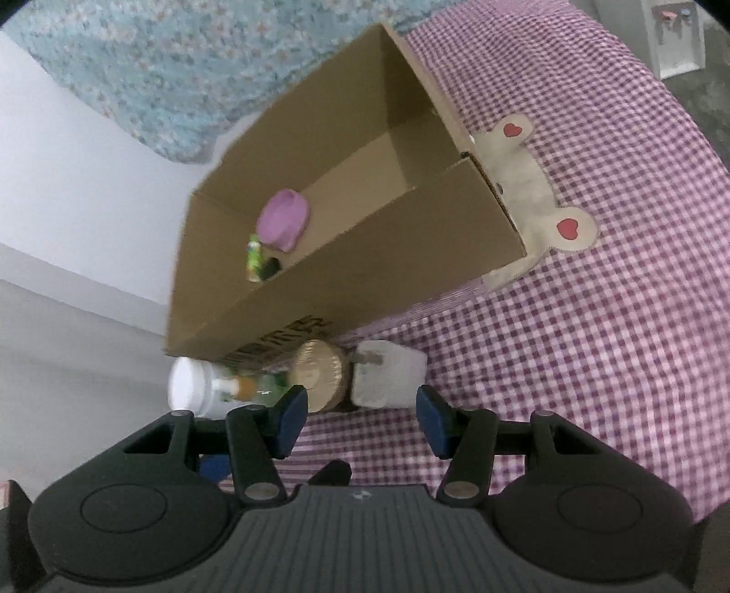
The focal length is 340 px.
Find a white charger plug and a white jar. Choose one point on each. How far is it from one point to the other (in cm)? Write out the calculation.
White charger plug: at (388, 377), depth ≈ 19.9 cm
White jar: at (191, 386), depth ≈ 24.0 cm
Difference in the image plane ≈ 15.1 cm
Depth difference = 24.0 - 19.9 = 4.1 cm
Total distance = sqrt(difference in the image plane^2 + depth difference^2) = sqrt(15.1^2 + 4.1^2) = 15.6 cm
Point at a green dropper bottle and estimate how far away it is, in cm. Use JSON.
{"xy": [255, 387], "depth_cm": 24.9}
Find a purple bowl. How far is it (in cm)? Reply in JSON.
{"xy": [284, 224], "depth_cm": 37.5}
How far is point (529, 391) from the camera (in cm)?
18.4
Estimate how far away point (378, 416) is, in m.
0.247
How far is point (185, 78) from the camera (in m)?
0.722
